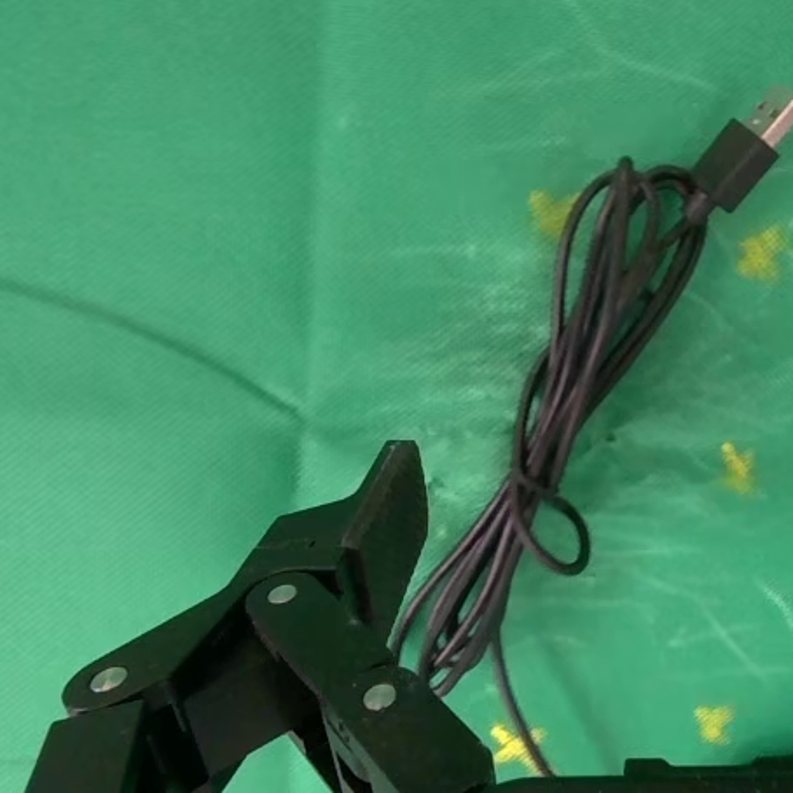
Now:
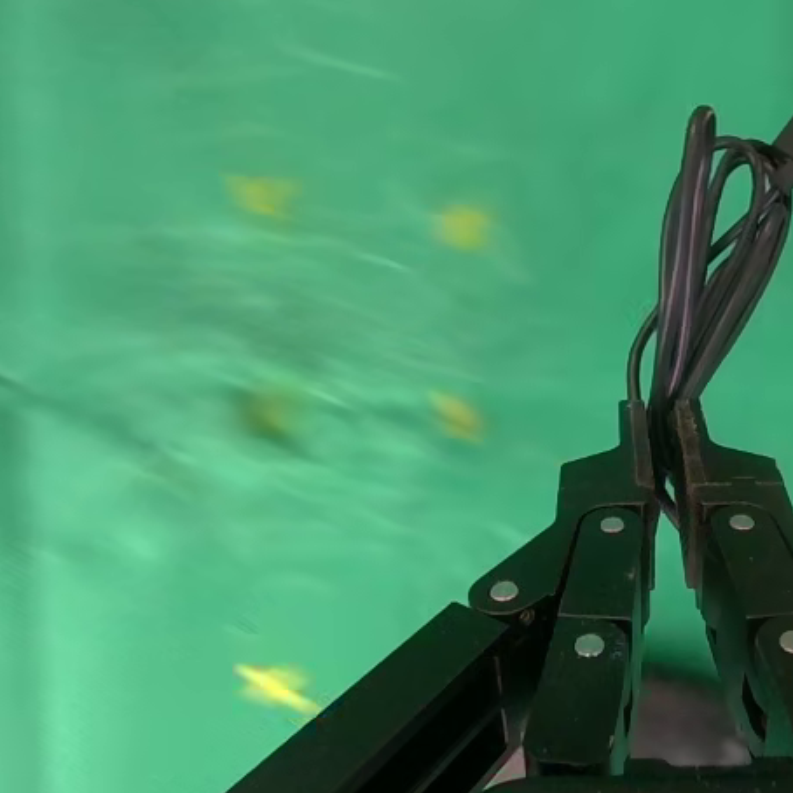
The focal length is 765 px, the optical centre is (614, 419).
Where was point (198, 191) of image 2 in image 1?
[493, 207]
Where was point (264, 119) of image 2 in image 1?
[568, 129]
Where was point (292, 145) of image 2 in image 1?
[594, 158]
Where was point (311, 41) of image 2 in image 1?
[625, 42]
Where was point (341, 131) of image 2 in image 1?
[646, 144]
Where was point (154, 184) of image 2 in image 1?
[450, 198]
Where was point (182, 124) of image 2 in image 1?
[484, 133]
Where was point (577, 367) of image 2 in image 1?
out of view
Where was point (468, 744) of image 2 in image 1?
on the gripper
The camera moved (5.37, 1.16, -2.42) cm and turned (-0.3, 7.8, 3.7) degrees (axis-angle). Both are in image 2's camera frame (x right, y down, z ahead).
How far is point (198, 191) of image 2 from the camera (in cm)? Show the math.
Same point in image 1: (493, 207)
Lens distortion: small
Corrected for the turn = (493, 207) rotated by (0.3, -7.8, -3.7) degrees = (369, 208)
Shift in x = 369 − 198 = 171 px
Pixels from centre = 369 − 614 = -245 px
Depth = (focal length × move right − pixels from centre × move ahead) / shift = (765 × 5.37 − (-245) × (-2.42)) / 171 = (4108.05 − 592.9) / 171 = 3515.15 / 171 = 20.6 cm
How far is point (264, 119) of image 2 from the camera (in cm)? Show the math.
Same point in image 1: (568, 129)
Lens distortion: small
Corrected for the turn = (568, 129) rotated by (0.3, -7.8, -3.7) degrees = (442, 126)
Shift in x = 442 − 264 = 178 px
Pixels from centre = 442 − 614 = -172 px
Depth = (focal length × move right − pixels from centre × move ahead) / shift = (765 × 5.37 − (-172) × (-2.42)) / 178 = (4108.05 − 416.24) / 178 = 3691.81 / 178 = 20.7 cm
